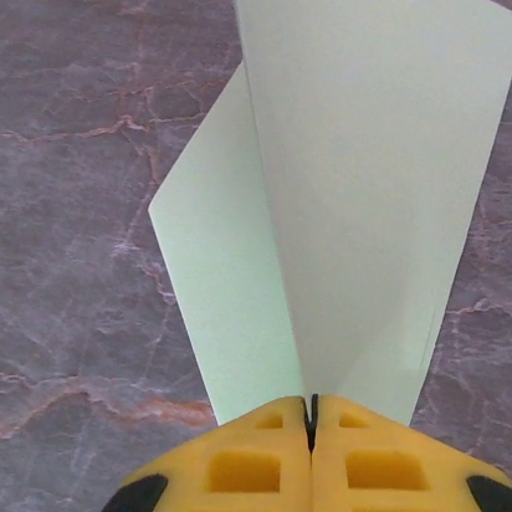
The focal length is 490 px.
- The distance from the gripper fingertips to the plane @ 361,169 is what? Use cm. Tell me briefly.
- The plane @ 361,169 is 7.7 cm away.
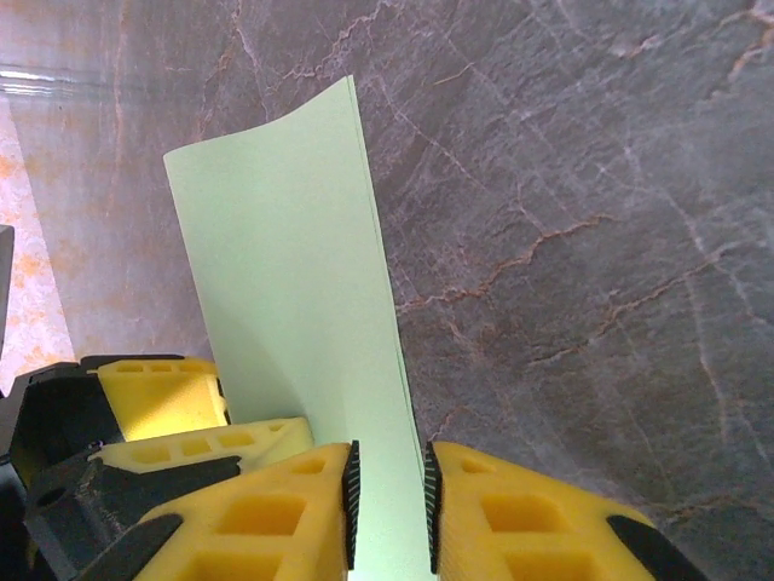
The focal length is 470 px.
- The distance from the gripper fingertips to the paper @ 292,279 is what? Use cm. Tell me briefly.
- The paper @ 292,279 is 8.0 cm away.
